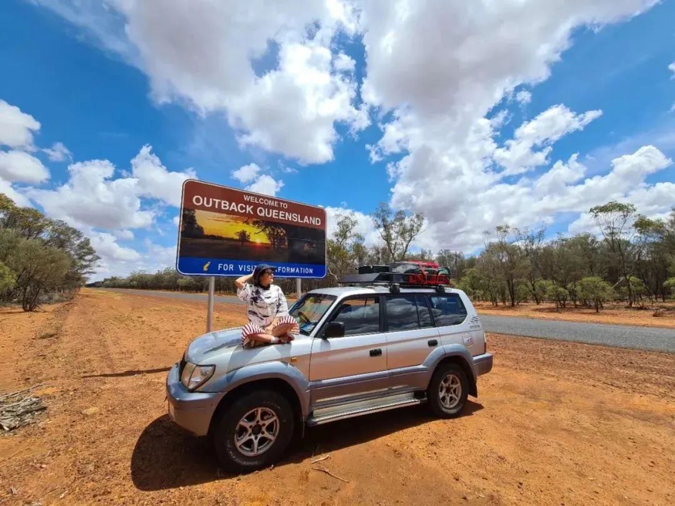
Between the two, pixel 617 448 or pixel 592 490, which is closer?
pixel 592 490

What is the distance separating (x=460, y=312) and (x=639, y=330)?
46.4 ft

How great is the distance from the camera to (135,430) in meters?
3.91

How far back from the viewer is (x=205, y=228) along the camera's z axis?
22.7 feet

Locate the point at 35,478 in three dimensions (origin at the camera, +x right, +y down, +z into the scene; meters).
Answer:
(-2.76, 2.06, 2.95)

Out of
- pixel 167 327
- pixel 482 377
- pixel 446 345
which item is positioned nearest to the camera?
pixel 446 345

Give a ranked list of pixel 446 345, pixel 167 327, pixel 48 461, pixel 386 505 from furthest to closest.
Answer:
pixel 167 327 > pixel 446 345 > pixel 48 461 > pixel 386 505

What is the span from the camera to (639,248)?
120ft

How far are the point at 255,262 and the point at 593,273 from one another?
4743cm

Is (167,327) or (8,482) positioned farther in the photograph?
(167,327)

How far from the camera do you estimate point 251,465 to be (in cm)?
308

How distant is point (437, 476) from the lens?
120 inches

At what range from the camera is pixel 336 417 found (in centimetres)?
345

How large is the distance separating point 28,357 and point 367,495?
9477 millimetres

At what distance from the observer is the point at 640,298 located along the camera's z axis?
3023 cm

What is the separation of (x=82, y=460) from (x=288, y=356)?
2281 millimetres

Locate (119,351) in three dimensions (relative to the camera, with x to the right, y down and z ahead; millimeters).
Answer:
(-5875, 2647, 8711)

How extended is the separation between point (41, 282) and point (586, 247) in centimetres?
5656

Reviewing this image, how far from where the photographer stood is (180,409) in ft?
9.81

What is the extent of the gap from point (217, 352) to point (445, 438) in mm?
2799

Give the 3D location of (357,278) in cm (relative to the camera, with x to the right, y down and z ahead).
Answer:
(30, 39, 491)

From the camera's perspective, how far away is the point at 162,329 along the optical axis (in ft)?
42.4

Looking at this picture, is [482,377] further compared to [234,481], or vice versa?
[482,377]
